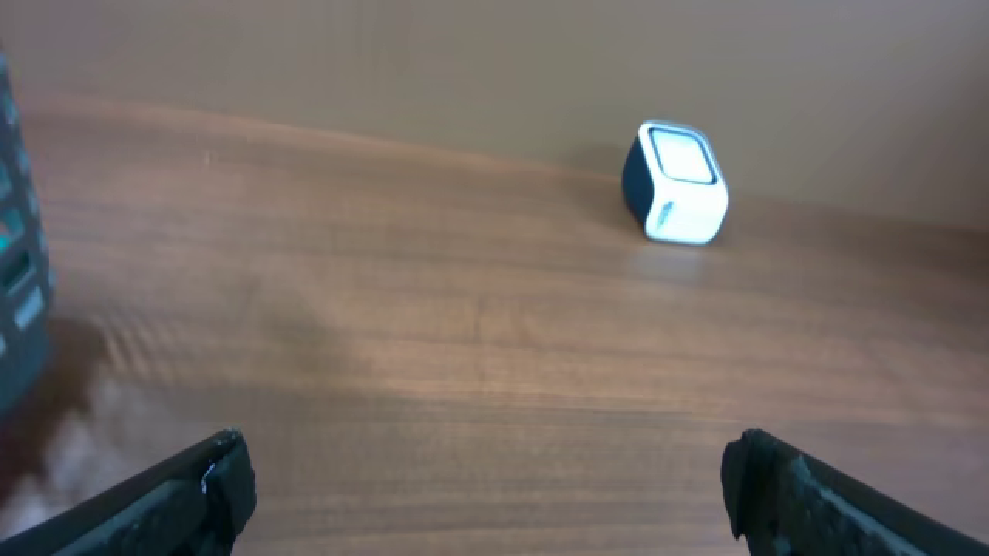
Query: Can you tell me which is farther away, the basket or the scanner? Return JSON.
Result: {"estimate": "scanner"}
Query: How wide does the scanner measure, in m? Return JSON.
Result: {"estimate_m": 0.117}
